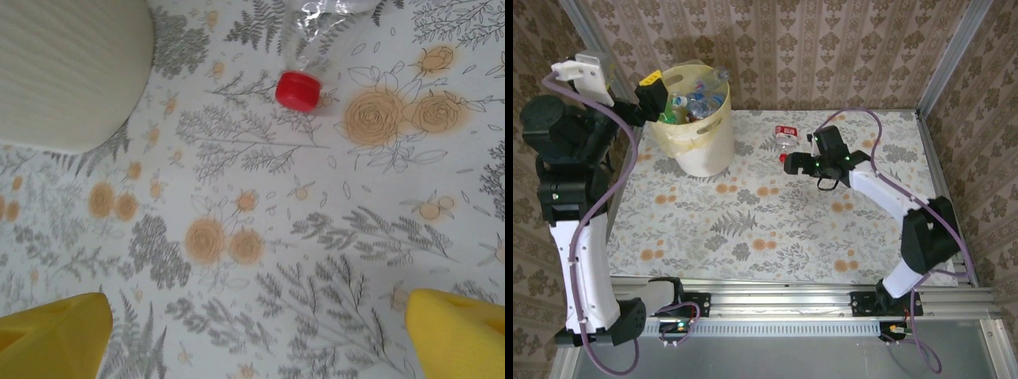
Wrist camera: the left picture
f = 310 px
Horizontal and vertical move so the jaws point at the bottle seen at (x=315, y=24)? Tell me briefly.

Move 52 mm right and 89 mm up to align with the bottle seen at (x=315, y=24).

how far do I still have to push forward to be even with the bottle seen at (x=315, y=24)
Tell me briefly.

Approximately 222 mm.

